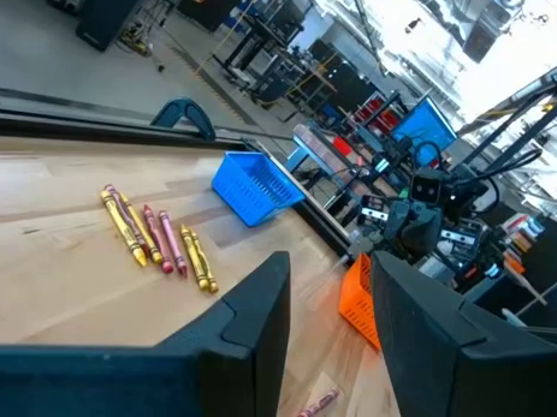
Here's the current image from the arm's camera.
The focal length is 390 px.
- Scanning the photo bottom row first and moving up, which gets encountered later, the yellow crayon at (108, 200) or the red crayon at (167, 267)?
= the yellow crayon
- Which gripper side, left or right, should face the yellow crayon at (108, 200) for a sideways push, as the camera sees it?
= left
